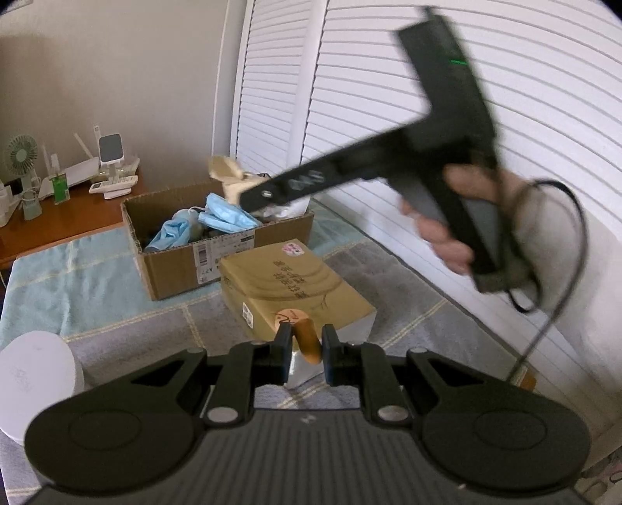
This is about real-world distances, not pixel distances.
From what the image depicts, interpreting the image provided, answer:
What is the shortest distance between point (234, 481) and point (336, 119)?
1.758ft

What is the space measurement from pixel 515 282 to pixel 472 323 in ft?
0.633

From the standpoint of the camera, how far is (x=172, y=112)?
2.568ft

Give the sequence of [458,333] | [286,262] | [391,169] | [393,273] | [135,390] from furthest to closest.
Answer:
[393,273], [458,333], [286,262], [391,169], [135,390]

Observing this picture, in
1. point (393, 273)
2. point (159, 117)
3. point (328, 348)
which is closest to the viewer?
point (328, 348)

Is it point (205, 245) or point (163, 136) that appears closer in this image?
point (205, 245)

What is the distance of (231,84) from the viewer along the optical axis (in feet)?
2.707

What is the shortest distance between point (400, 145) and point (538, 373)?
36.4 cm

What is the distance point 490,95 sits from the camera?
259 millimetres

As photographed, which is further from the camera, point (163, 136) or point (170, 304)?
point (163, 136)

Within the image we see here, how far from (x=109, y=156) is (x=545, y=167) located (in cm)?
84.7

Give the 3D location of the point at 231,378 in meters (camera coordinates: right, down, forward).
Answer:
(-0.021, 0.033, 0.076)

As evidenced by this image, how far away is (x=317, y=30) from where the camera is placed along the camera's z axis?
43.2 centimetres

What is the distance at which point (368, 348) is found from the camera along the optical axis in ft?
0.323

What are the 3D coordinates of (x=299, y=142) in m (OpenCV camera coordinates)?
(-0.017, -0.251, 0.581)

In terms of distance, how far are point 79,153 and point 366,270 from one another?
89.9 cm

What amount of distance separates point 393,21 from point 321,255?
1.279ft

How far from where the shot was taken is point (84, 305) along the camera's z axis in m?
0.264

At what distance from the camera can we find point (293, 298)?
249 millimetres

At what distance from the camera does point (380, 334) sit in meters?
0.304

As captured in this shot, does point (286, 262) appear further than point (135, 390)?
Yes

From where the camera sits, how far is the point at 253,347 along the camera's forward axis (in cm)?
9.6

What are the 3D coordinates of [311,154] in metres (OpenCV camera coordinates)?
(0.008, -0.218, 0.565)
